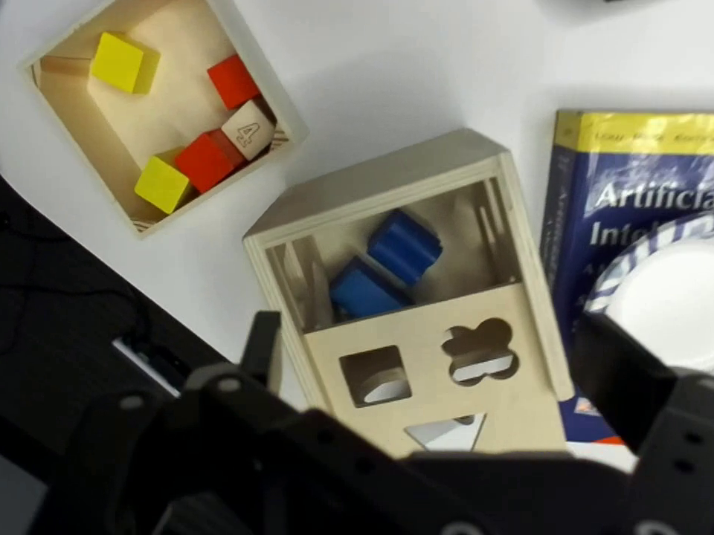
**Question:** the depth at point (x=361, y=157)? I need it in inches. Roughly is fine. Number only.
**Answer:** 16

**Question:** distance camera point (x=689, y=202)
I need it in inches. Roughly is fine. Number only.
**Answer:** 14

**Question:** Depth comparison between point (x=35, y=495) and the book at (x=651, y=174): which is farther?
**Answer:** point (x=35, y=495)

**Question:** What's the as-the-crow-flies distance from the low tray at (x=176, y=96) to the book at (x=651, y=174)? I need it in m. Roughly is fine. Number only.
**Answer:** 0.33

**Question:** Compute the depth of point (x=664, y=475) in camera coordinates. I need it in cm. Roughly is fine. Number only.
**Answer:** 8

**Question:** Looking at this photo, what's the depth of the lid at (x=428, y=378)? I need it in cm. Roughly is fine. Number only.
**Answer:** 31

